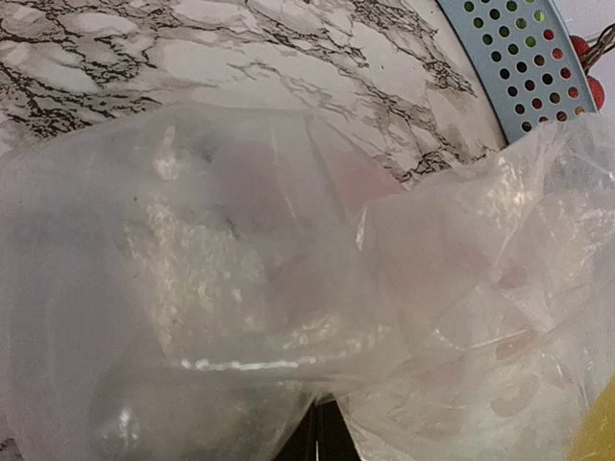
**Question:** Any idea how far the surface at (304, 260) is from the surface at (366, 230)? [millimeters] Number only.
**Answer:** 30

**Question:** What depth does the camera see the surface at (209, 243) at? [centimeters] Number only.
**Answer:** 8.8

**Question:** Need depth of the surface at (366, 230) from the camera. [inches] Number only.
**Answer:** 4.7

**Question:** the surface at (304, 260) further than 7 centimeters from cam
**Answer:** Yes.

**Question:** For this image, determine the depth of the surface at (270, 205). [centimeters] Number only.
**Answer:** 10.0

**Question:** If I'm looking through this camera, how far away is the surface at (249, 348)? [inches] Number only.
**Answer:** 3.5

